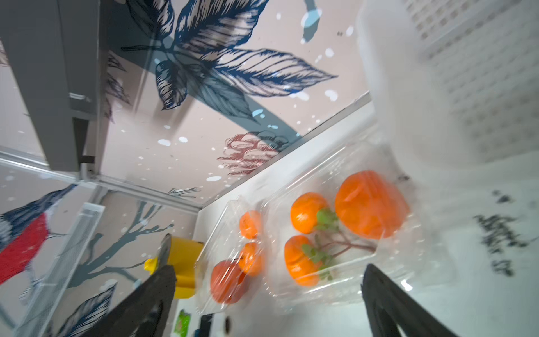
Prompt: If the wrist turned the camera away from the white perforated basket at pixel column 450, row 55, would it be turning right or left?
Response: left

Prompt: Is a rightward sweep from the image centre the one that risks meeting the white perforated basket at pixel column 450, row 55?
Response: yes

